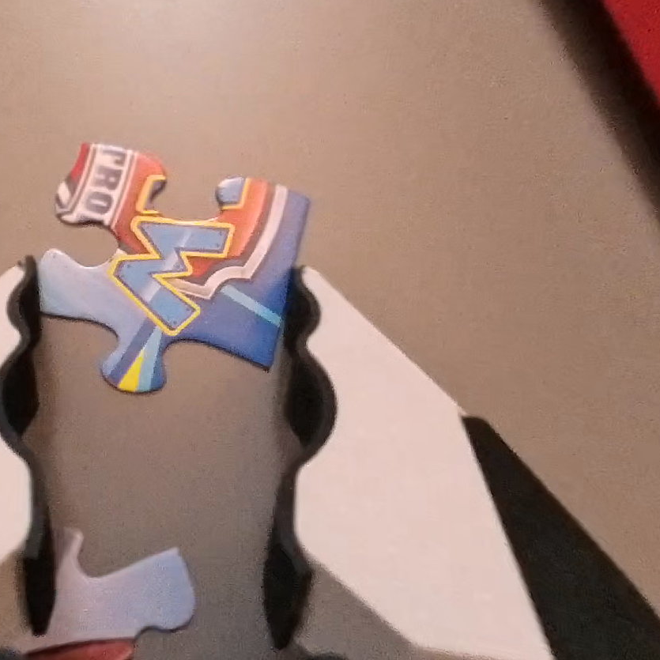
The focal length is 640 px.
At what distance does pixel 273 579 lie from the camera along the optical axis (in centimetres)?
14.7

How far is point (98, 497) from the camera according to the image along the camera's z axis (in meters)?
0.141

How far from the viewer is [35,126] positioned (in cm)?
14.4

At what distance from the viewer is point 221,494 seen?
0.149 metres

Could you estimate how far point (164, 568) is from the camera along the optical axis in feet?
0.469

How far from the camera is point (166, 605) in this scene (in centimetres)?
14.2

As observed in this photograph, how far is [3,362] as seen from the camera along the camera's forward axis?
89mm

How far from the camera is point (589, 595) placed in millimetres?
76

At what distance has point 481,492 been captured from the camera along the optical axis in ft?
0.283
